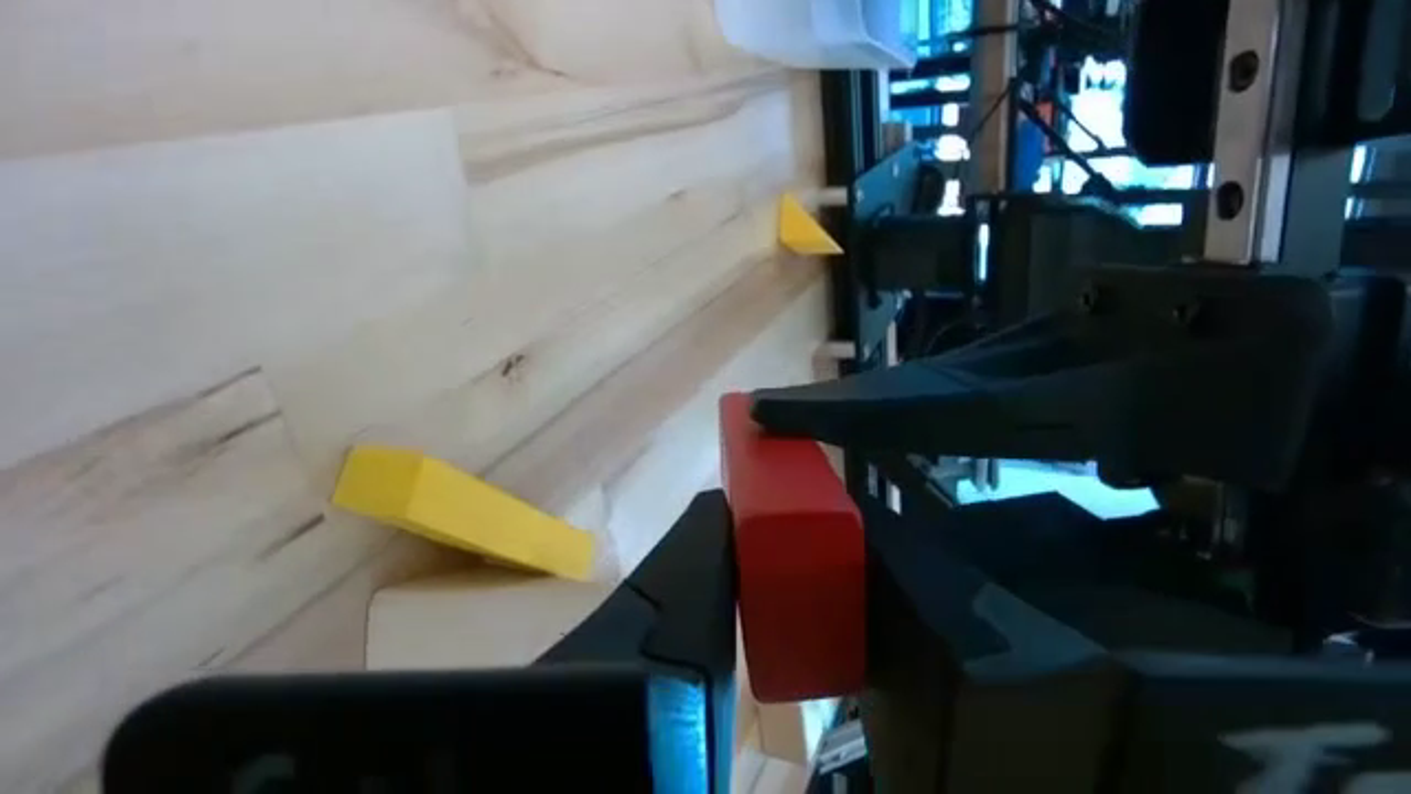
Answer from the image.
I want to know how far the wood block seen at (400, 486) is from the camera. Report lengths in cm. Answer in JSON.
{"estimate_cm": 15.7}
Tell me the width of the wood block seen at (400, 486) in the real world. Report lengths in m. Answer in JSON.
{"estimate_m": 0.015}
